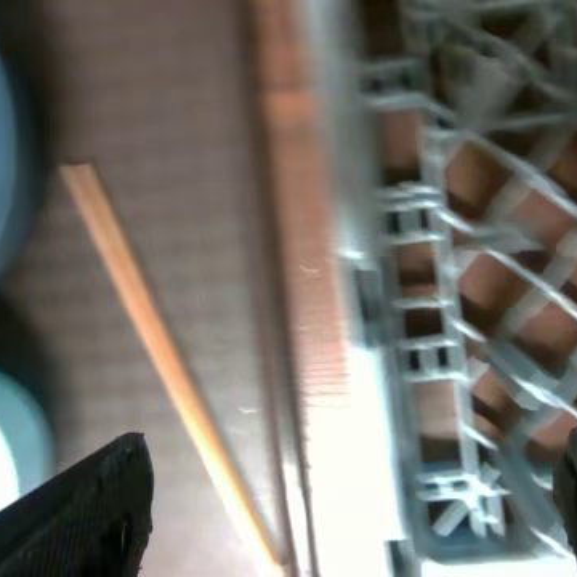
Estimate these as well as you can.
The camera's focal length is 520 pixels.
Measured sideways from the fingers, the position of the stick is 14.2 centimeters to the left.
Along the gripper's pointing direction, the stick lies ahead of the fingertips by 20.0 centimeters.
